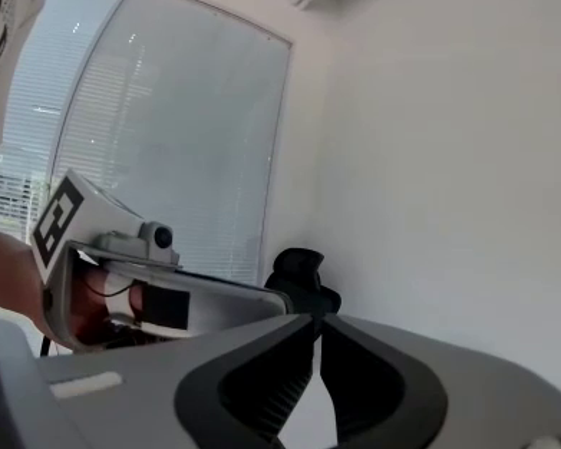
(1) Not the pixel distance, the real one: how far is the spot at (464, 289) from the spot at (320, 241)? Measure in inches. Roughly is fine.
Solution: 34 in
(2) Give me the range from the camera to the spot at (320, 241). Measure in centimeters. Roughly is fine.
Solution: 136 cm
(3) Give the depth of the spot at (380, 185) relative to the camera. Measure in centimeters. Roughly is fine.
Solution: 99 cm
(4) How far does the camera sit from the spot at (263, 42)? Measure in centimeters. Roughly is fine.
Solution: 121 cm
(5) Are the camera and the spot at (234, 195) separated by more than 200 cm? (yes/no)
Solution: no
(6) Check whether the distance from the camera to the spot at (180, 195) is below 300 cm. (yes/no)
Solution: yes
